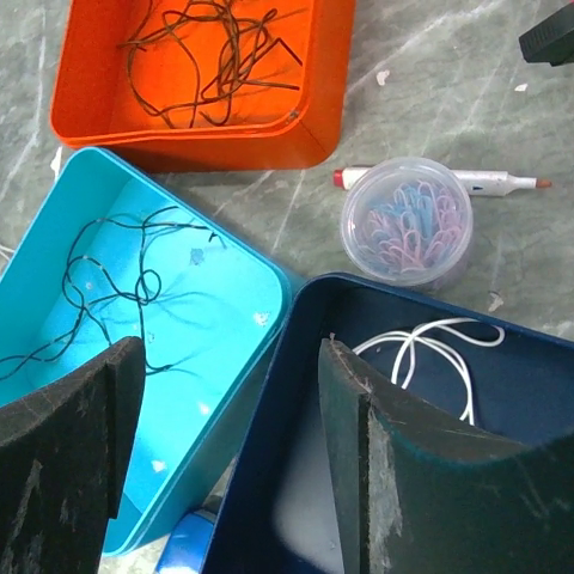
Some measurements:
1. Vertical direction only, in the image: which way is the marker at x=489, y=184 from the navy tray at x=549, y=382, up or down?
up
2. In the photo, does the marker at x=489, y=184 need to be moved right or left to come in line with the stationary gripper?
left
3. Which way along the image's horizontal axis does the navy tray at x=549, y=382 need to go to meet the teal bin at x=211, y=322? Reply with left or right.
left
